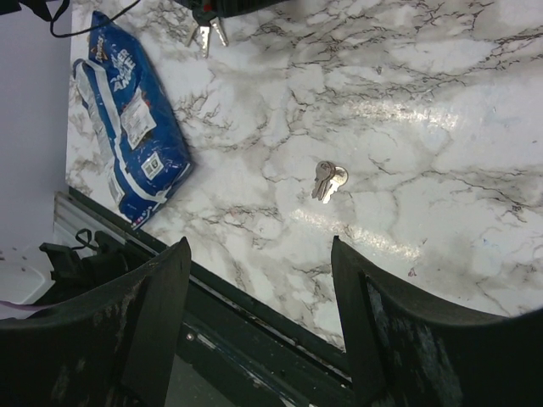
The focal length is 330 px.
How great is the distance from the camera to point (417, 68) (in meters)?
0.278

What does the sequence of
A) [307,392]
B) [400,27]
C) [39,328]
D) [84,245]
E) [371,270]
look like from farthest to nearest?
[84,245]
[307,392]
[400,27]
[371,270]
[39,328]

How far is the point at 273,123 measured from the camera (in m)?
0.369

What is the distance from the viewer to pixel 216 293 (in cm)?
45.5

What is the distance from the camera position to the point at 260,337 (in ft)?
1.349

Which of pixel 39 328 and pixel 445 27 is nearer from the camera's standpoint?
pixel 39 328

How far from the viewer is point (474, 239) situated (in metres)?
0.264

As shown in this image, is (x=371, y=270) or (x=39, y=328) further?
(x=371, y=270)

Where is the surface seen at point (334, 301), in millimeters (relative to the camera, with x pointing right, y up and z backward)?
(63, -100, -345)

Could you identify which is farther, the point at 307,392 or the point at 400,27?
the point at 307,392

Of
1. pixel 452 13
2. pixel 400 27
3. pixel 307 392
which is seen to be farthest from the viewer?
pixel 307 392

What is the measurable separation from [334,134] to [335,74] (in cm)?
5.8

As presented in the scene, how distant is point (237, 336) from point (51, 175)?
0.555m

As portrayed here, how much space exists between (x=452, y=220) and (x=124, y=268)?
1.623 ft

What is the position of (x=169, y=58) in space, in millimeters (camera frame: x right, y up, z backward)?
(-146, 206, -462)

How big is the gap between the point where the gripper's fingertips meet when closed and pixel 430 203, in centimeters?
19.3

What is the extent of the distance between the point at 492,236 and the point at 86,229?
2.092ft

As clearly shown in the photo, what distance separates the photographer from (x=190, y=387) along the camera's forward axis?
49.7cm

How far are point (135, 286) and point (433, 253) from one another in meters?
0.260

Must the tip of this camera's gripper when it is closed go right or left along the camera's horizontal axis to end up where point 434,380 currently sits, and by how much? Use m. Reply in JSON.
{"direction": "right", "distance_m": 0.035}

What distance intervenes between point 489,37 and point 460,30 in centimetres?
2.2

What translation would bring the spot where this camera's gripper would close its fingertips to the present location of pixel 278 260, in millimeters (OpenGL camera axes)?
(12, -44, -233)

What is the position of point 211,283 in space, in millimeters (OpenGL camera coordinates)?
(-85, -108, -458)

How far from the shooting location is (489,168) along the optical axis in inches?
10.01

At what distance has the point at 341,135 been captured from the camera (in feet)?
1.061

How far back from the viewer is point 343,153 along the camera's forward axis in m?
0.324

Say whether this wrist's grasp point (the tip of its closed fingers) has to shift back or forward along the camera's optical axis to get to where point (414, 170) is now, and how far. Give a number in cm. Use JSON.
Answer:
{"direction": "forward", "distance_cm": 13.8}
